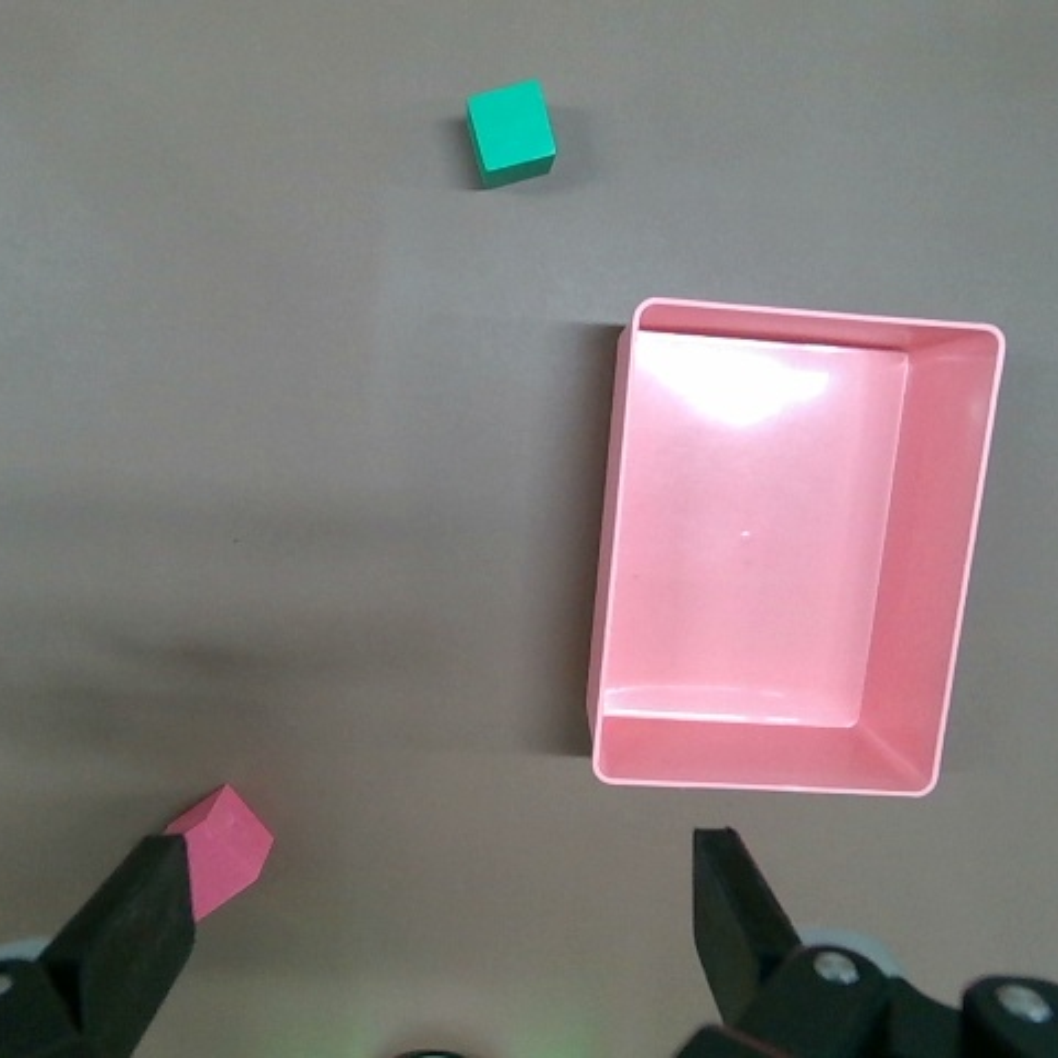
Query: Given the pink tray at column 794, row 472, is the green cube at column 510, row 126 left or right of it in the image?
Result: left
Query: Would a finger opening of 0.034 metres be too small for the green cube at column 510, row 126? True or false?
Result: true
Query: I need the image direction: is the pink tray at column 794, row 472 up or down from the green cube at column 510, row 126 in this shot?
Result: down
